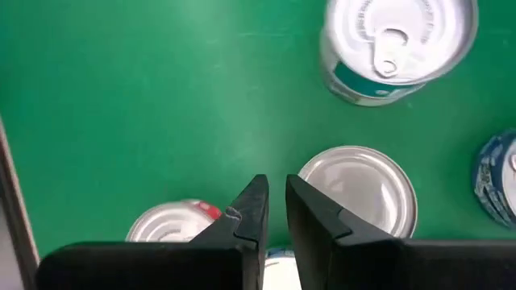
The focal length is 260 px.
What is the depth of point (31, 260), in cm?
25.5
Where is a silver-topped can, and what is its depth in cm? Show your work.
Pixel: (495, 165)
Endpoints: (494, 136), (494, 218)
Span in the image = 218 - 136 = 82 px
True span ≈ 6.0 cm
Depth = focal length · true span / span in the image = 260 · 6.0 / 82 = 19.0 cm
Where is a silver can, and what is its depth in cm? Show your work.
Pixel: (351, 172)
Endpoints: (320, 153), (416, 213)
Span in the image = √((416 - 320)² + (213 - 153)²) = 113 px
True span ≈ 8.8 cm
Depth = focal length · true span / span in the image = 260 · 8.8 / 113 = 20.2 cm
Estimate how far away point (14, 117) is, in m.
0.268
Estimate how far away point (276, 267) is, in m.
0.191
